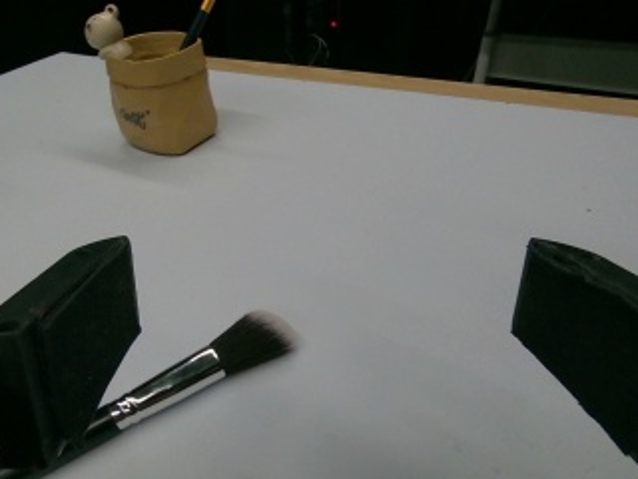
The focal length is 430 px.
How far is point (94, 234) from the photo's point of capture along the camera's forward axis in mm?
265

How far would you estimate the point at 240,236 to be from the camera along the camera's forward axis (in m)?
0.259

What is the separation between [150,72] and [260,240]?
0.494ft

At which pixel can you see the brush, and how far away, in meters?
(194, 380), 0.175 meters

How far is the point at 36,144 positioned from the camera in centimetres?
36.9

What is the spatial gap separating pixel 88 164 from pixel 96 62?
289 mm

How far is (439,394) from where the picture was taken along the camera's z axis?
0.177 meters

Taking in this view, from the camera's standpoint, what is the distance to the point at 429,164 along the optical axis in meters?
0.316

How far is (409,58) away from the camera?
163.2cm

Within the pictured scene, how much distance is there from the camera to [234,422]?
0.555 feet

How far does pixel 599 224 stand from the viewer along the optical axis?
25.7 cm

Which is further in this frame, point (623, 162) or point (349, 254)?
point (623, 162)

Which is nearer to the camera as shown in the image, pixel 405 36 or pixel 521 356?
pixel 521 356

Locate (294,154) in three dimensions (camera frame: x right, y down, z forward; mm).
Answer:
(-20, -66, 335)

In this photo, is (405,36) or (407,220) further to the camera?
(405,36)

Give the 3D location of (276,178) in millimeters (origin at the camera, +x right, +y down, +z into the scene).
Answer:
(-31, -43, 309)

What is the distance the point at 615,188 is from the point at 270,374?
0.245m

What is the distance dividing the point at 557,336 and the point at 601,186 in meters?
0.243
